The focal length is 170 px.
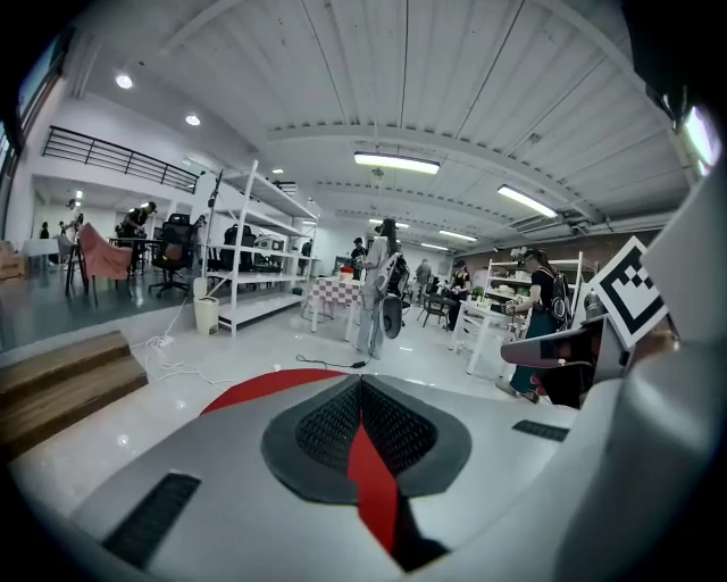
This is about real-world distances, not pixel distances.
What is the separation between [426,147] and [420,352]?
2.638 m

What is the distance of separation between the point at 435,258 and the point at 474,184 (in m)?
2.582

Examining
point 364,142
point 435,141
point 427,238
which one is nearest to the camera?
point 435,141

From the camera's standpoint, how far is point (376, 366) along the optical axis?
166.4cm

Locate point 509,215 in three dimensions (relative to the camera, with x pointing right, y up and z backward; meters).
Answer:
(3.441, 1.772, -2.893)

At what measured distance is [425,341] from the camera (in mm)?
2551

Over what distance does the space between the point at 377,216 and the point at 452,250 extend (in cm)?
246.5

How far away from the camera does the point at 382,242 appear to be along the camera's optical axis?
1.718m

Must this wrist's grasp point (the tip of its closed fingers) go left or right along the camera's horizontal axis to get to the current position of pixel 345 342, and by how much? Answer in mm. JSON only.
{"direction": "left", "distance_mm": 145}

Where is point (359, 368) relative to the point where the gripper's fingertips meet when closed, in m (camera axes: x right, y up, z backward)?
(0.020, -0.678, -1.474)

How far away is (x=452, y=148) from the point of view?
1.524m

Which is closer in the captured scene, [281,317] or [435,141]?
[435,141]

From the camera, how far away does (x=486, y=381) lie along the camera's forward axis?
60.43 inches

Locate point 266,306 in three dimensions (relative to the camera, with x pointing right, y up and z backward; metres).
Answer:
(-1.342, -0.185, -2.369)

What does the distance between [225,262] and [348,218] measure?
3.454m

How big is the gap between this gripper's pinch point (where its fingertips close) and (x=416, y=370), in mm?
1869

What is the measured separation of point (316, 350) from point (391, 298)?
38.62 inches

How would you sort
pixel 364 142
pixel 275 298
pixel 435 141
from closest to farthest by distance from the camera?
pixel 435 141 → pixel 364 142 → pixel 275 298

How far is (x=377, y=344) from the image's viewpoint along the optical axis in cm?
182.4

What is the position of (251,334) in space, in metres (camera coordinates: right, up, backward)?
(-1.233, -0.481, -1.799)

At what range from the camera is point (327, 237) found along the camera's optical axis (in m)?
4.985

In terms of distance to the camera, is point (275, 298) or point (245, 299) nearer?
point (245, 299)

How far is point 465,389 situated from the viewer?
138.8 centimetres

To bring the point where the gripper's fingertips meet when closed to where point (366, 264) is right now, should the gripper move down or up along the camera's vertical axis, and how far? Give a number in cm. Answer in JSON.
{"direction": "up", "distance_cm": 36.7}

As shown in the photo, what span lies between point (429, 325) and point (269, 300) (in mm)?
3162

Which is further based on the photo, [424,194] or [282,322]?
[424,194]

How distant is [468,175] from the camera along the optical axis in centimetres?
217.9
